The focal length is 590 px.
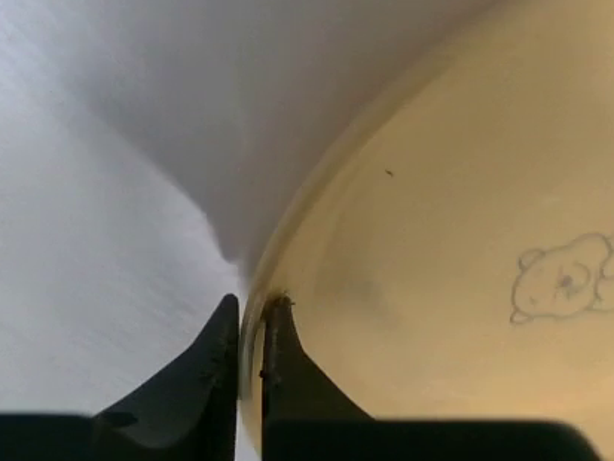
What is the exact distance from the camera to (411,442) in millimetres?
33

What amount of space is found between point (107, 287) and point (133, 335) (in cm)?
2.0

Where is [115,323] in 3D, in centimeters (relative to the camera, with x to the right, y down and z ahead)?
(-5.4, 2.6, 16.1)

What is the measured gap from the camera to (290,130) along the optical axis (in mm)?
127

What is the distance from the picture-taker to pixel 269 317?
0.416 feet

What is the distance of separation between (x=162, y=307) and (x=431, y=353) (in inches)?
3.09

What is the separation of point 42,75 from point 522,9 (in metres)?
0.096

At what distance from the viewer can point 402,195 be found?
0.452 ft

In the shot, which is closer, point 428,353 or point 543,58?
point 543,58

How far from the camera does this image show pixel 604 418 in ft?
0.644

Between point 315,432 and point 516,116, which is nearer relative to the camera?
point 315,432

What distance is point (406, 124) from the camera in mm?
127

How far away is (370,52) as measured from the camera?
4.65 inches

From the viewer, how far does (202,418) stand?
74 millimetres

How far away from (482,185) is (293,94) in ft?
0.164

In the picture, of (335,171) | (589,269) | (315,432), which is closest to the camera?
(315,432)

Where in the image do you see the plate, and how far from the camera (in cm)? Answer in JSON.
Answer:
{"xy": [516, 278], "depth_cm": 15.8}

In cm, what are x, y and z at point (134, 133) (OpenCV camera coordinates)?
(-3.7, -2.1, 12.4)
